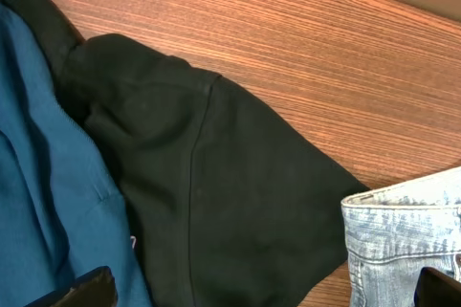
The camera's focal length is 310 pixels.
> How far forward, along the gripper's axis, is the pale denim shorts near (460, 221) from the tips of the jaws?
Approximately 0.132 metres.
> teleop check: sideways distance from claw to the blue shirt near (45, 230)?
0.153 metres to the left.
> Robot, how far are your fingertips from the black garment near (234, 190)?
Approximately 0.152 metres.
> If the end effector travels 0.2 metres straight along where it's pointed, does it stop short of the blue shirt?
No.
> How far left or right of the fingertips is the pale denim shorts?
0.153 metres to the right.
